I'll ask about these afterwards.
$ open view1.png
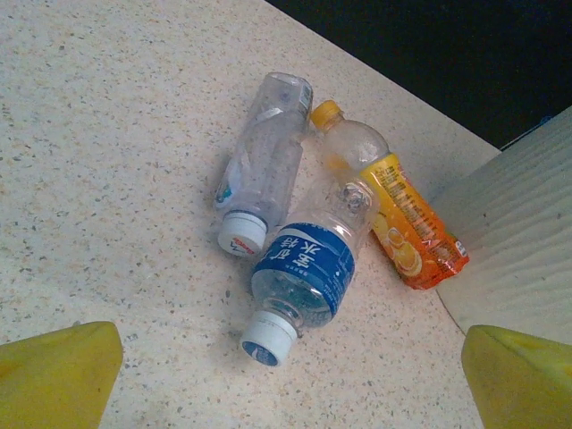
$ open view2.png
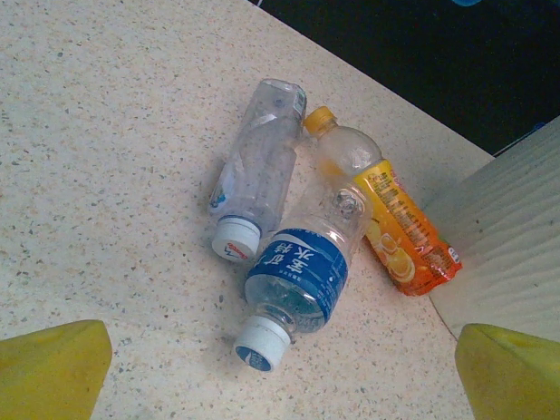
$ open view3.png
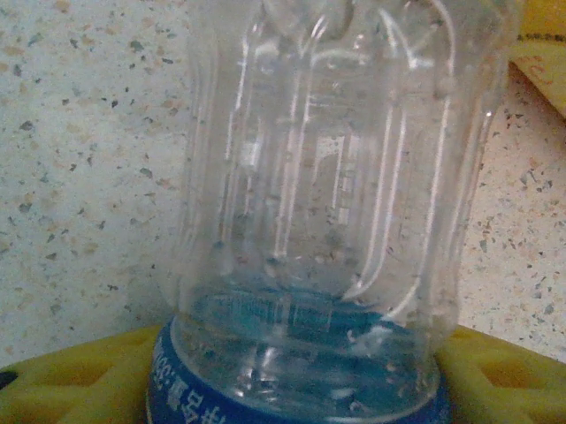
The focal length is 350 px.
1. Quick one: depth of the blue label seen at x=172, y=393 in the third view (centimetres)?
6
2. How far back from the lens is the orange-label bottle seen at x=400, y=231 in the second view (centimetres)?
32
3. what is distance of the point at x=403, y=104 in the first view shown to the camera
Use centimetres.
53
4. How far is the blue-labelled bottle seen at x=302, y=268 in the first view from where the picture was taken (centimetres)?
22
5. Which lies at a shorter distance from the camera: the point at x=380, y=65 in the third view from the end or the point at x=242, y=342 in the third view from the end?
point at x=242, y=342 in the third view from the end
